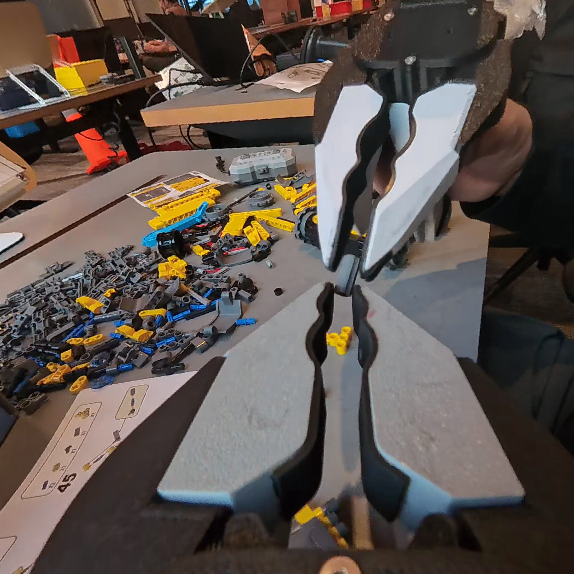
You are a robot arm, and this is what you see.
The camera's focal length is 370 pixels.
Prompt: Given the spot at <325, 469> and the grey table at <424, 301>, return the one closer to the camera.
Response: The spot at <325, 469>

Prompt: Tell me: the spot at <273, 19> or the spot at <139, 26>, which is nearer the camera?
Response: The spot at <273, 19>

Prompt: Is distance camera to the spot at <78, 436> smaller than 20 cm?
Response: No

Prompt: farther from camera: the spot at <184, 22> or the spot at <489, 265>?
Response: The spot at <489, 265>

Prompt: Depth estimate for the spot at <520, 179>, please. [centimetres]
Response: 24.8 cm

